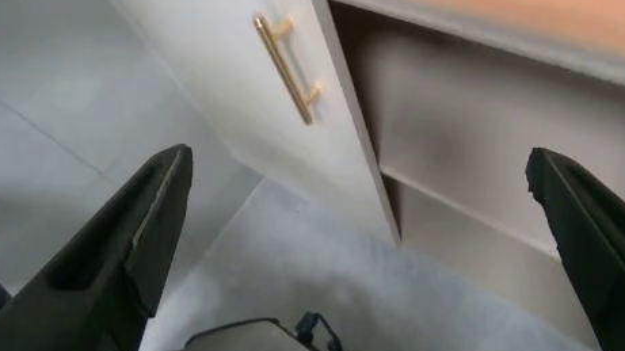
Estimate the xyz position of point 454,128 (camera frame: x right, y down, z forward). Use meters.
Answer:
(0.200, -0.067, 0.617)

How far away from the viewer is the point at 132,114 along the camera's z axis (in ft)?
2.611

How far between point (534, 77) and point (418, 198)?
0.335 m

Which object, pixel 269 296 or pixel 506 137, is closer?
pixel 506 137

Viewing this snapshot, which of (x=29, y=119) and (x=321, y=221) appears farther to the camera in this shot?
(x=321, y=221)

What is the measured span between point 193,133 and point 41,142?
0.934 feet

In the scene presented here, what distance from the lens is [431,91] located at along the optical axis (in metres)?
0.655

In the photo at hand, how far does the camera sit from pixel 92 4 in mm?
652

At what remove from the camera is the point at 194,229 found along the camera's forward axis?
3.483ft

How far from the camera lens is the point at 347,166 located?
622 mm

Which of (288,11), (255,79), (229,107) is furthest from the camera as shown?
(229,107)

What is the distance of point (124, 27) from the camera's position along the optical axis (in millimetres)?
704

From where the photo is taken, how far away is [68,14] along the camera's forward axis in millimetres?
636

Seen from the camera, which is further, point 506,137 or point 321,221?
point 321,221

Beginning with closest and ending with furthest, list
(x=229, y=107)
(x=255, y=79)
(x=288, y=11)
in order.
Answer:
(x=288, y=11), (x=255, y=79), (x=229, y=107)

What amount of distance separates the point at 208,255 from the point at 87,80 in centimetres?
54.8

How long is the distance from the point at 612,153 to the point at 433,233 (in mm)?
359

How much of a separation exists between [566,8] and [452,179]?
39.5 centimetres

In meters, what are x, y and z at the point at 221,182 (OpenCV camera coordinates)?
(-0.212, 0.015, 1.058)

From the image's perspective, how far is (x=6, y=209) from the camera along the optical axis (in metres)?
0.709

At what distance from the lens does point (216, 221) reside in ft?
3.636

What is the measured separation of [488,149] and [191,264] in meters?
0.788

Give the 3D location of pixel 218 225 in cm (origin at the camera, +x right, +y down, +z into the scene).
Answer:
(-23.1, 12.4, 112.1)
